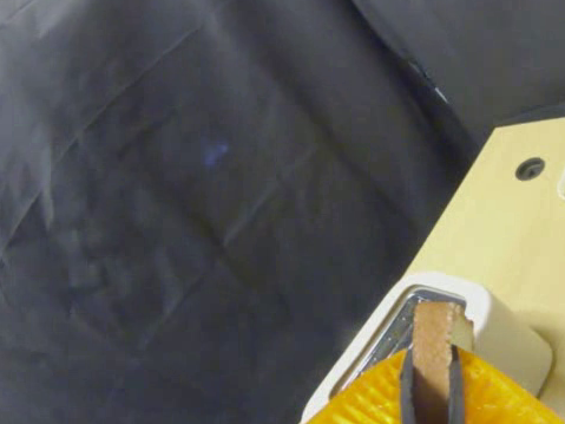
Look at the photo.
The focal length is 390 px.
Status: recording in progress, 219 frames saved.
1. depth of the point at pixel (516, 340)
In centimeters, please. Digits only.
25.5
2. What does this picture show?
A close-up wrist-camera view shows an orange gripper with a brown-tipped finger over a white, rounded object on a pale yellow surface, with dark, creased sheeting filling most of the frame.
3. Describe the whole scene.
Most of the view is taken up by dark, creased sheeting. At the lower right is a pale yellow surface with a round dark fitting in it, and a white object with rounded corners and a dark, shiny top. Orange gripper parts and a brown-tipped finger reach in from the bottom edge.
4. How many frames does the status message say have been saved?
219 frames
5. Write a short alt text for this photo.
Orange gripper by a white rounded object, with dark creased sheeting behind.
